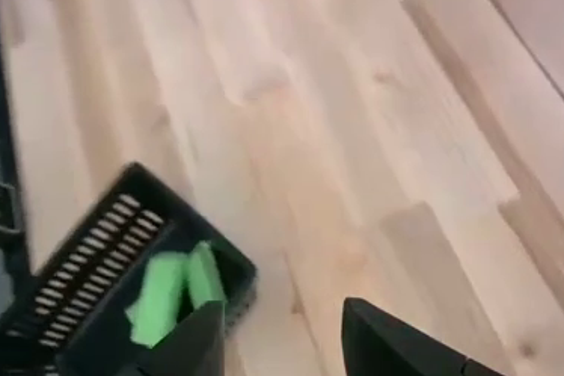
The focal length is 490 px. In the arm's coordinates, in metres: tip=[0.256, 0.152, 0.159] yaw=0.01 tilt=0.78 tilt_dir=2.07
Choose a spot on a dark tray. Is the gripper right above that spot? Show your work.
Dark tray: at (56, 346)
Spot straight below the gripper: (404, 370)
Gap right in the picture ~ -0.222 m
Gap up in the picture ~ 0.019 m
Picture right, in the arm's axes = (cos(yaw), sin(yaw)) = (cos(0.01), sin(0.01)) = (1.000, 0.010)
Picture up, in the arm's axes = (-sin(yaw), cos(yaw)) = (-0.010, 1.000)
Move = gap right * picture right + gap up * picture up = -0.222 * (1.000, 0.010) + 0.019 * (-0.010, 1.000) = (-0.222, 0.017) m
New position = tip + move = (0.256, 0.152) + (-0.222, 0.017) = (0.034, 0.169) m
Distance to move = sqrt((-0.222)**2 + 0.017**2) = 0.223 m
Lined up (within 0.02 m)? 0.223 >= 0.02, so no
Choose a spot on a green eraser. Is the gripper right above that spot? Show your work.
Green eraser: at (160, 299)
Spot straight below the gripper: (404, 370)
Gap right in the picture ~ -0.135 m
Gap up in the picture ~ 0.042 m
Picture right, in the arm's axes = (cos(yaw), sin(yaw)) = (cos(0.01), sin(0.01)) = (1.000, 0.010)
Picture up, in the arm's axes = (-sin(yaw), cos(yaw)) = (-0.010, 1.000)
Move = gap right * picture right + gap up * picture up = -0.135 * (1.000, 0.010) + 0.042 * (-0.010, 1.000) = (-0.135, 0.041) m
New position = tip + move = (0.256, 0.152) + (-0.135, 0.041) = (0.121, 0.193) m
Distance to move = sqrt((-0.135)**2 + 0.041**2) = 0.141 m
Lined up (within 0.02 m)? 0.141 >= 0.02, so no
